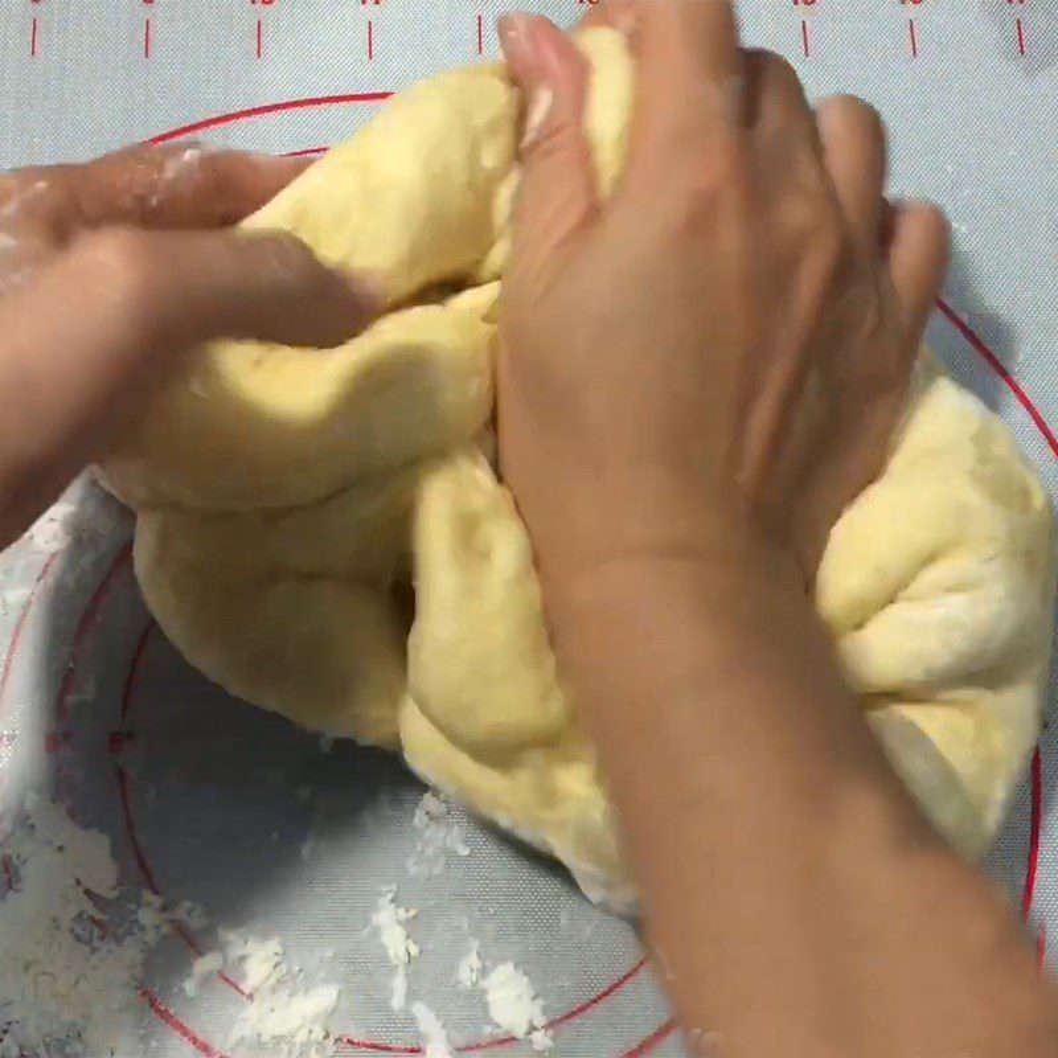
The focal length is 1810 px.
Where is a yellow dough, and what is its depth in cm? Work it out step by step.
Position in the image: (435, 512)
Opposite edges: (164, 393), (1037, 691)
Size in pixels = √((1037 − 164)² + (691 − 393)²) = 922 px
Actual size ≈ 19.5 cm
Distance = focal length × actual size / size in pixels = 1810 × 19.5 / 922 = 38.3 cm
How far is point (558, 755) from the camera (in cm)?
38.2
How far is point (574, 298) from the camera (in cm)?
36.7
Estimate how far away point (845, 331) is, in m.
0.390
